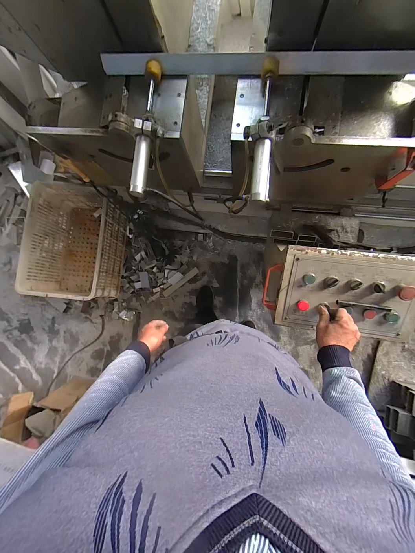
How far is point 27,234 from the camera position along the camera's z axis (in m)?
0.947

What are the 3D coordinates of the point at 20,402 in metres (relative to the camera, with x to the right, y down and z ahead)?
(-0.998, 0.672, 1.172)

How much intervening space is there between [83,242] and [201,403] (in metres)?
1.209

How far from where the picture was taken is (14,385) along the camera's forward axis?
57.48 inches

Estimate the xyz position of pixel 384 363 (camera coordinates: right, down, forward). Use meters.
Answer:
(0.978, 0.481, 1.213)

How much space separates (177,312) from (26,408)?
94.6cm

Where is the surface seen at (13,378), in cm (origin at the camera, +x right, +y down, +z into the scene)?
(-126.3, 66.4, 143.0)

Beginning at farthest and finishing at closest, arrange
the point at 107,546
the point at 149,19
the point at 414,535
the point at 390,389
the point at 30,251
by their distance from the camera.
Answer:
the point at 390,389
the point at 30,251
the point at 149,19
the point at 414,535
the point at 107,546

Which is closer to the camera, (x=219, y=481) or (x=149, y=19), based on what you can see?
(x=219, y=481)

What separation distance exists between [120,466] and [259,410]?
129mm

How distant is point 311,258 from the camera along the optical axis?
0.557 metres

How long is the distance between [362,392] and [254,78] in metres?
0.741

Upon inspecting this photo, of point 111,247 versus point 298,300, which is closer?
point 298,300

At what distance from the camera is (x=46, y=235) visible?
1.049 meters

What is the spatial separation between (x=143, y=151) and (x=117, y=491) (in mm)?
596

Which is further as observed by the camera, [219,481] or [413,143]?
[413,143]

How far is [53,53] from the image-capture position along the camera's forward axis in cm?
58.4

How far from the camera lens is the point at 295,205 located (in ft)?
3.114

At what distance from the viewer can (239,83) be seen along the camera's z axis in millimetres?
535

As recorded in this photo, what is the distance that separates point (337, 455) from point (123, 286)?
1.305 metres

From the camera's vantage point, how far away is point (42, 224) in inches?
40.07

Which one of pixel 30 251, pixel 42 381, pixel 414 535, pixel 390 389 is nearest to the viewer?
pixel 414 535

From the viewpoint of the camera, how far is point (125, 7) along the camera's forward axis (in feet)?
1.524
